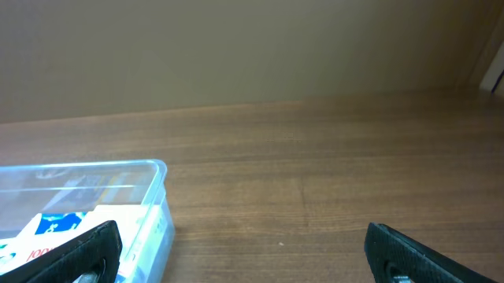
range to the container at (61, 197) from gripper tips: 31.8cm.
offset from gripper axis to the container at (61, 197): Left: 23.2cm, down: 12.2cm.
